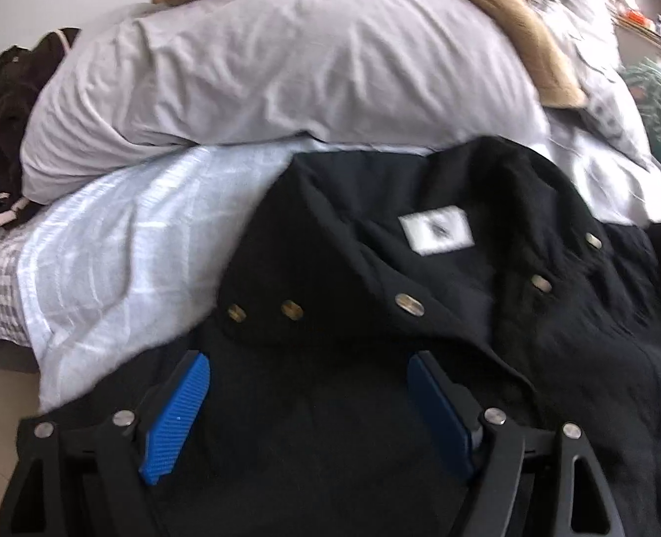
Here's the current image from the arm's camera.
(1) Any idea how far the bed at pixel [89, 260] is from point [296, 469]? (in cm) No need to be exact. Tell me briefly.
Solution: Looks like 33 centimetres.
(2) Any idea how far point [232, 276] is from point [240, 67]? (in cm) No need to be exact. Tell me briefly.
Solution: Looks like 22 centimetres.
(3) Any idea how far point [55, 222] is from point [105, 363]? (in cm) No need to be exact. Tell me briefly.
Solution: Looks like 25 centimetres.
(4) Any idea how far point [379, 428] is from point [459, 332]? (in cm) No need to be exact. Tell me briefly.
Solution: Looks like 8 centimetres.
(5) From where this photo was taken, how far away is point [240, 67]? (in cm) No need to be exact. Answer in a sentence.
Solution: I'd say 26 centimetres.
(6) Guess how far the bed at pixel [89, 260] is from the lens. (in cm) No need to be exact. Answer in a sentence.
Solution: The camera is 28 centimetres from the bed at pixel [89, 260].
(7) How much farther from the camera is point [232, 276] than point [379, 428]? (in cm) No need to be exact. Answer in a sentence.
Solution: Point [232, 276] sits 9 centimetres further back.
